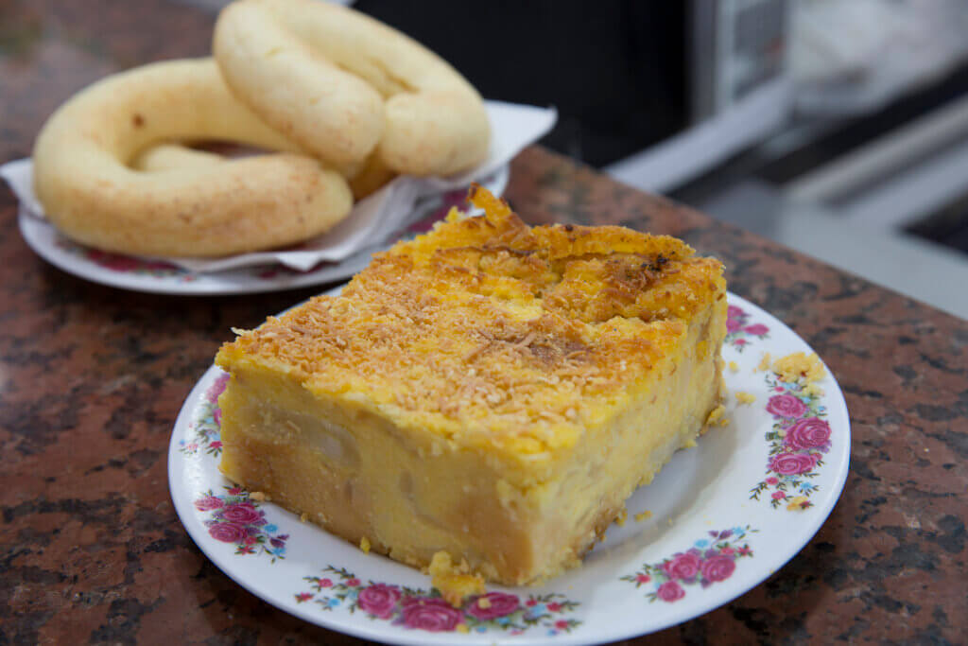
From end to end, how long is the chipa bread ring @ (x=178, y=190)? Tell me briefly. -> Around 9.6 cm long.
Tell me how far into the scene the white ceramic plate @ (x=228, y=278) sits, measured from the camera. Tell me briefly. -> I'd say 42.6 cm.
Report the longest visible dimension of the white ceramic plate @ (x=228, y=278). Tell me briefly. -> 14.3 cm or so.
